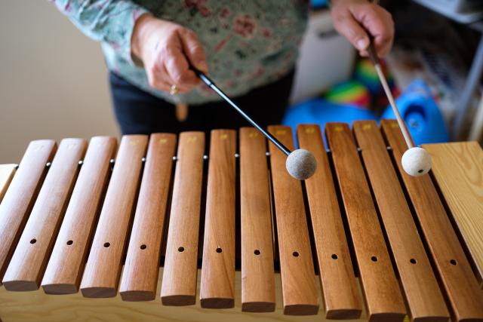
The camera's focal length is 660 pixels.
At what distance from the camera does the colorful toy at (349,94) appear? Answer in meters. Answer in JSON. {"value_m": 1.952}
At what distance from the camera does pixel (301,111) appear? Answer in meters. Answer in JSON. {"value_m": 1.818}
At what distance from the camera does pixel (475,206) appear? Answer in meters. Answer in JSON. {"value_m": 0.931}
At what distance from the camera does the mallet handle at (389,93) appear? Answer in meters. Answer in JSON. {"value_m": 0.957}
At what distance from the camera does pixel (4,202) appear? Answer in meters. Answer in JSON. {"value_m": 0.969}
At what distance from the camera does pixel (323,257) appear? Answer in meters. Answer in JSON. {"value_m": 0.880}
